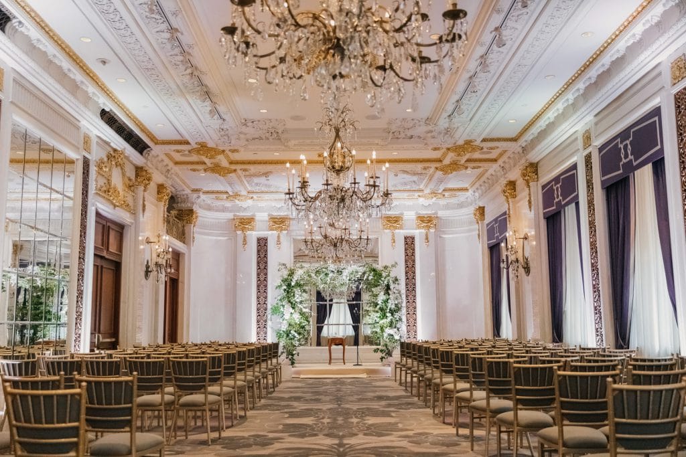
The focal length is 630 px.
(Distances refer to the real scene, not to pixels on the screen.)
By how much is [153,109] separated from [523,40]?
17.4ft

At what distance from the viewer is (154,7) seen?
6.36 m

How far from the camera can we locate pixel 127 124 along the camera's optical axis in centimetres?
970

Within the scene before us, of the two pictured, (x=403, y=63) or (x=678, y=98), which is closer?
(x=678, y=98)

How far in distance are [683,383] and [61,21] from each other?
6357mm

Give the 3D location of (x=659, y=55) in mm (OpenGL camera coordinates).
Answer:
(3321, 1821, -6633)

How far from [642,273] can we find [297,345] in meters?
9.51

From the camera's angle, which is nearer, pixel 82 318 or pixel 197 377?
pixel 197 377

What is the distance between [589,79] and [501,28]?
6.29ft

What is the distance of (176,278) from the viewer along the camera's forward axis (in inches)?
599

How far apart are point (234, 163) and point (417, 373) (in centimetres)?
595

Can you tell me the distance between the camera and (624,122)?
299 inches

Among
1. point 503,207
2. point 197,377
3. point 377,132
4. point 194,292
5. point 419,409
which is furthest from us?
point 194,292

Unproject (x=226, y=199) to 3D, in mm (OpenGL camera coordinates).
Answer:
(-2962, 747, -16016)

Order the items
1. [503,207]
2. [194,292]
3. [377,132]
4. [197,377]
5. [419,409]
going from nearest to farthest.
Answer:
[197,377]
[419,409]
[377,132]
[503,207]
[194,292]

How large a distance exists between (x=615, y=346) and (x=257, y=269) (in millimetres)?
10429

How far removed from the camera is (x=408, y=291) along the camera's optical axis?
16641mm

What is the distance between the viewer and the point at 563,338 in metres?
10.0

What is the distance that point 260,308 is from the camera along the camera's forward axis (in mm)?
16469

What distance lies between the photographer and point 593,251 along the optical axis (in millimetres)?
8602

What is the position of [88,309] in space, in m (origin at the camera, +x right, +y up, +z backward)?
(-3.48, -1.11, -8.64)

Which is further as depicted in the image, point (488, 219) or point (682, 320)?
point (488, 219)

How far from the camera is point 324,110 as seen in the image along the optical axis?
9391mm
